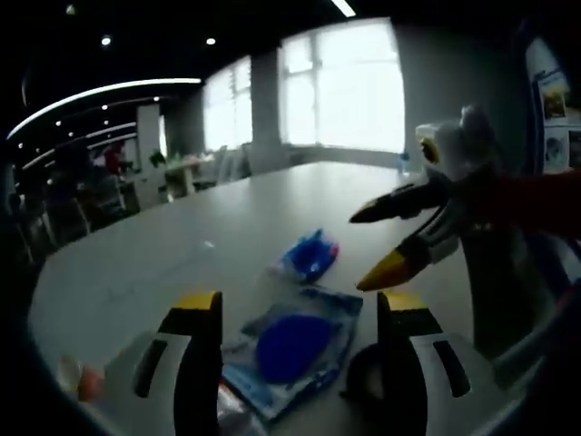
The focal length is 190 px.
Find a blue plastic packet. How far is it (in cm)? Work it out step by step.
Location: (310, 258)
Endpoints: (295, 245), (323, 273)
Size in the image = sqrt((323 - 295)^2 + (273 - 245)^2) = 40 px
True size: about 7.6 cm
Depth = focal length * true size / size in the image = 190 * 7.6 / 40 = 36.1 cm
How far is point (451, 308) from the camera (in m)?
0.221
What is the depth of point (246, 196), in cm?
85.1
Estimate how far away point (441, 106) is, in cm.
133.8
